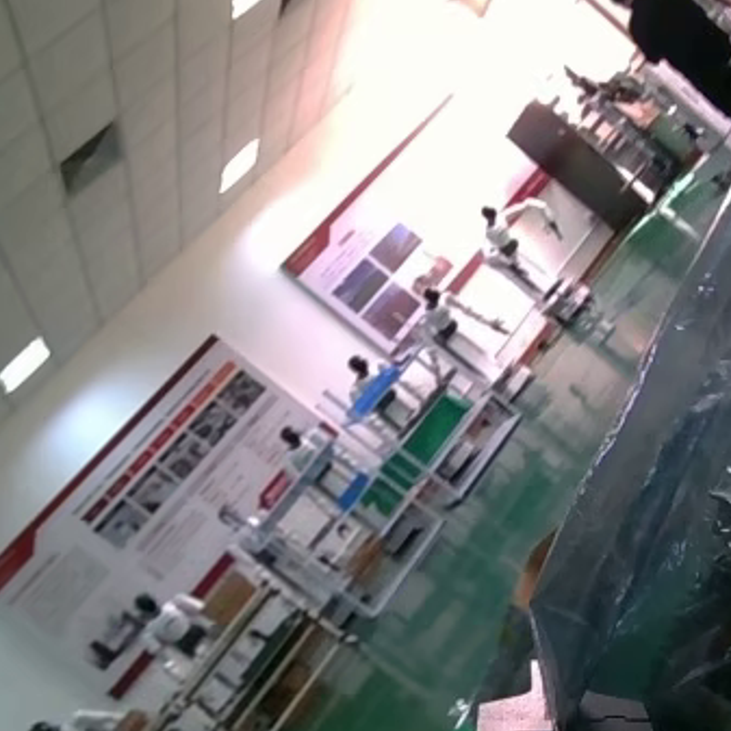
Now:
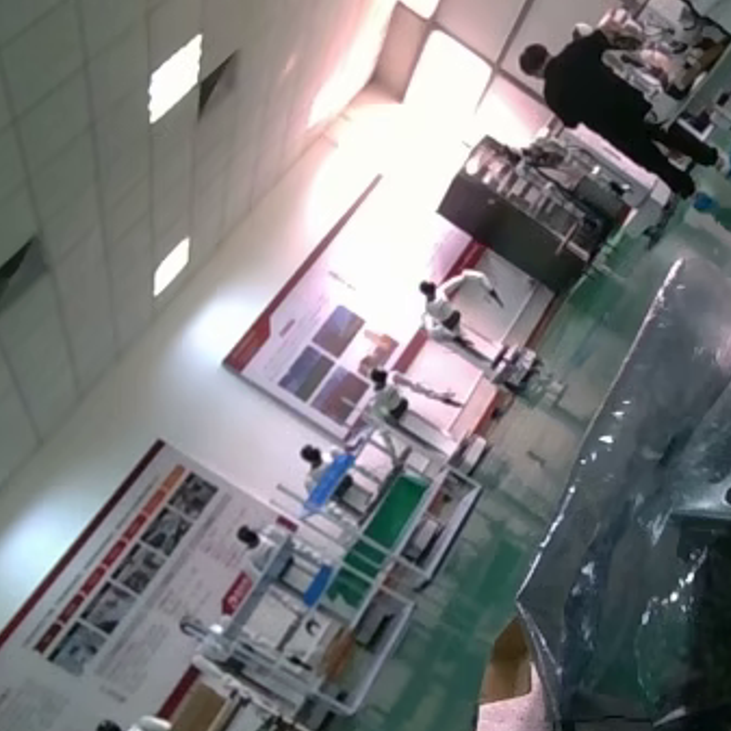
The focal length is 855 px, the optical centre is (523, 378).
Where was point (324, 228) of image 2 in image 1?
[391, 143]
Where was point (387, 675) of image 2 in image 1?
[410, 585]
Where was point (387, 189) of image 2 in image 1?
[457, 109]
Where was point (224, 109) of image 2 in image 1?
[304, 12]
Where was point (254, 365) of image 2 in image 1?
[311, 272]
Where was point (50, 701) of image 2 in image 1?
[93, 570]
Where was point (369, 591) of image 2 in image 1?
[402, 503]
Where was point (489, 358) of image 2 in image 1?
[541, 290]
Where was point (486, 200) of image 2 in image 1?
[557, 130]
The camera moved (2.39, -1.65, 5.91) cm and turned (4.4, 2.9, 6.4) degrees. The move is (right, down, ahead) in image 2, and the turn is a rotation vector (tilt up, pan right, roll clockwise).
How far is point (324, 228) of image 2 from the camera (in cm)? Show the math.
Match in image 1: (391, 143)
Lens distortion: small
With the camera's turn undone = (391, 143) rotated by (-4.4, -2.9, -6.4) degrees = (327, 229)
Shift in x = 327 - 324 = 3 px, too small to triangulate
Depth: about 968.8 cm
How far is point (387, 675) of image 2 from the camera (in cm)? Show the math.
Match in image 1: (410, 585)
Lens distortion: small
With the camera's turn undone = (410, 585) rotated by (-4.4, -2.9, -6.4) degrees = (391, 672)
Shift in x = 391 - 387 = 4 px, too small to triangulate
Depth: about 662.8 cm
